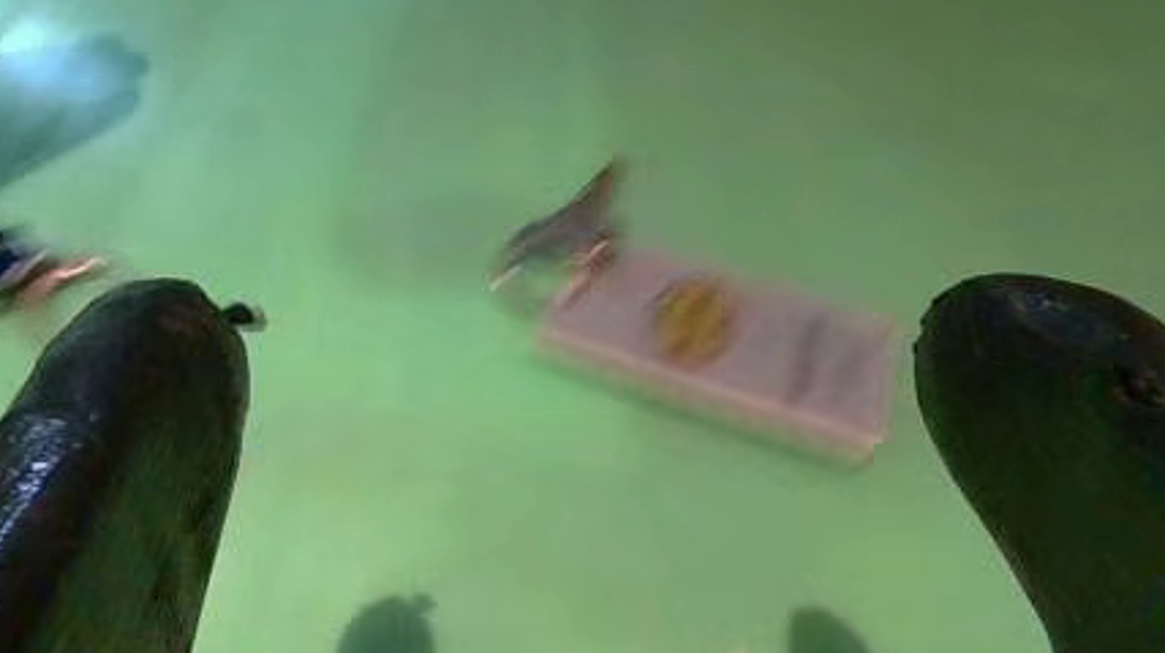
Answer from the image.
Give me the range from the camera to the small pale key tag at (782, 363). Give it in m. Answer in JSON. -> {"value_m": 0.268}
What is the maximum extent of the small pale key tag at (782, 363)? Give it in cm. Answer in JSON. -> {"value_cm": 8.4}
